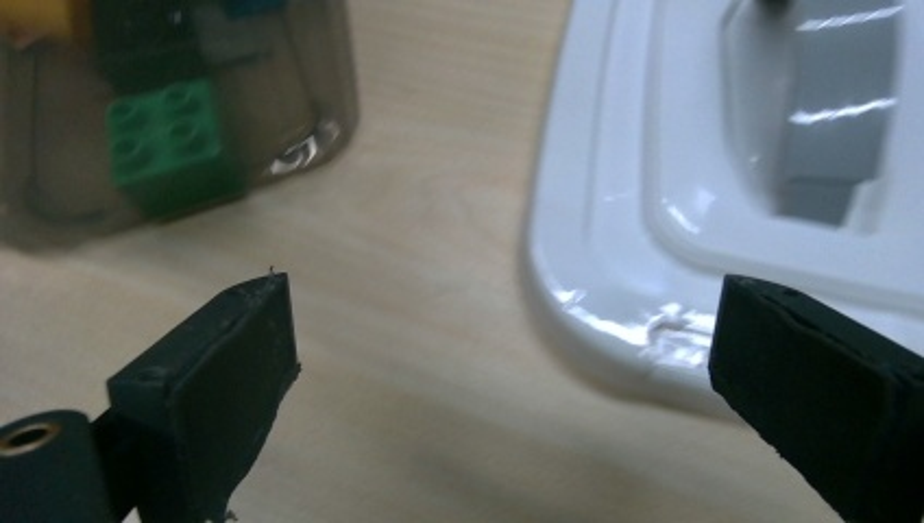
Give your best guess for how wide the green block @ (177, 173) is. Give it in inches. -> 1.3 in
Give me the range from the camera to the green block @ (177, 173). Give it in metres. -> 0.141 m
